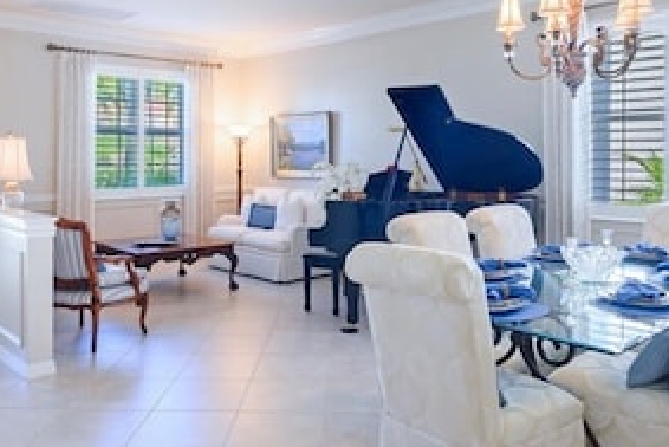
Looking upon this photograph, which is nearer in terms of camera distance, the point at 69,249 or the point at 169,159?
the point at 69,249

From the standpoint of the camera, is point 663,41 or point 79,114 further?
point 79,114

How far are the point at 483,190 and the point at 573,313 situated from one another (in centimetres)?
265

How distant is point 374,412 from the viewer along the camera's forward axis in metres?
3.72

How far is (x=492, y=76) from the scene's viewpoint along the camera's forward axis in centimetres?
580

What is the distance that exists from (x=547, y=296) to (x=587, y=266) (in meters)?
0.36

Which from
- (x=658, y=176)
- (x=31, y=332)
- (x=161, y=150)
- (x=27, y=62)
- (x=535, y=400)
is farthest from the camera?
(x=161, y=150)

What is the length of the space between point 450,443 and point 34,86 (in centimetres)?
626

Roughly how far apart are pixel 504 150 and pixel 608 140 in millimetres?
903

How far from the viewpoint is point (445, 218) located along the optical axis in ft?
12.6

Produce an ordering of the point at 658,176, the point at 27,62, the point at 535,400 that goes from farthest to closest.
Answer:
1. the point at 27,62
2. the point at 658,176
3. the point at 535,400

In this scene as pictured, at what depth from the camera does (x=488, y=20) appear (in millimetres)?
5785

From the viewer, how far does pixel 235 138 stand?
28.7 feet

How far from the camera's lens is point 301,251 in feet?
22.7

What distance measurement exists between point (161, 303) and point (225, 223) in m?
1.88

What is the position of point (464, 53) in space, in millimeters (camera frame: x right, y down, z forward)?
(1225, -1629, 6004)

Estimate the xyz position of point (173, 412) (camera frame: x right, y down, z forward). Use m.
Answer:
(-0.87, 0.98, 3.68)

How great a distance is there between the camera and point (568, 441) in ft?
8.29

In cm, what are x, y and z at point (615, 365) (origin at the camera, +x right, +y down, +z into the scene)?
(121, 58, 298)

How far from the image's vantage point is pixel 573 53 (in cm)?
304

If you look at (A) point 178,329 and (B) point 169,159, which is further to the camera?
(B) point 169,159

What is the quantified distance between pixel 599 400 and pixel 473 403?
0.69m

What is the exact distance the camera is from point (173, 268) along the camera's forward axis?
7608 mm
